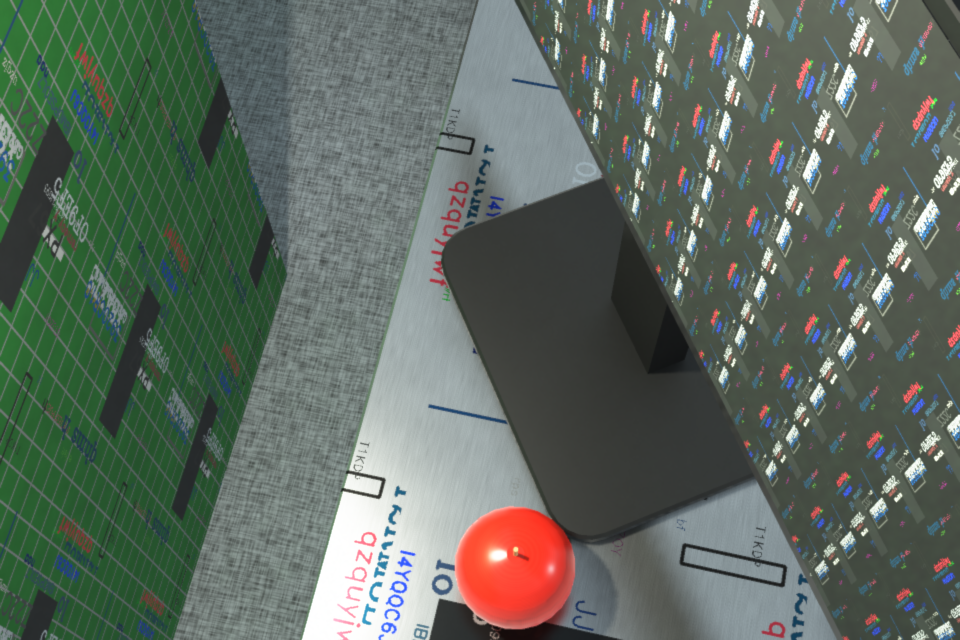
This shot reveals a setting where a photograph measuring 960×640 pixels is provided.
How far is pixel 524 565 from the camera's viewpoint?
2.415ft

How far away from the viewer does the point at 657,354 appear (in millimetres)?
808

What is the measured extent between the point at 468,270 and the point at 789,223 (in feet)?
1.24

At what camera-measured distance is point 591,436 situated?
2.687 feet

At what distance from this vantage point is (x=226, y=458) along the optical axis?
1.64 metres

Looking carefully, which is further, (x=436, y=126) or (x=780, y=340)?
(x=436, y=126)

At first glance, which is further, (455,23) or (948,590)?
(455,23)

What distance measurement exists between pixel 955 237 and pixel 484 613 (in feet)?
1.39

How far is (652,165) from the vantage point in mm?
639

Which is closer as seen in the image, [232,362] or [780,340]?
[780,340]

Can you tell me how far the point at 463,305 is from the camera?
854mm

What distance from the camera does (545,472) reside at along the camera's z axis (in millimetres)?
810

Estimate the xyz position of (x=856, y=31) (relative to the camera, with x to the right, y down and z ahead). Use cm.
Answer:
(11.1, -8.5, 40.2)

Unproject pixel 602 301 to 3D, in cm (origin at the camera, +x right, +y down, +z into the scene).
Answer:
(7.7, -1.2, 85.4)

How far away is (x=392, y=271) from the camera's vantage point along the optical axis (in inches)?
68.74

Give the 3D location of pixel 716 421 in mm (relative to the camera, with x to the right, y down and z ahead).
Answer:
(143, 61, 822)

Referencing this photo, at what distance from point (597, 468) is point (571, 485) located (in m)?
0.02

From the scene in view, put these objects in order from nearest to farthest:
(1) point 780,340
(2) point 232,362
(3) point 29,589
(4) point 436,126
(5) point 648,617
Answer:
(1) point 780,340 < (5) point 648,617 < (3) point 29,589 < (2) point 232,362 < (4) point 436,126

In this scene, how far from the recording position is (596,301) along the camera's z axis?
0.85 meters

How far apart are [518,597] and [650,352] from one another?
17.0cm

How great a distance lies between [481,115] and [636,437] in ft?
0.82

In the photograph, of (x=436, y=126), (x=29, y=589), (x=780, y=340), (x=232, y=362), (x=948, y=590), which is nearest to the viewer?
(x=948, y=590)

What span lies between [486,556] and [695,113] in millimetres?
293
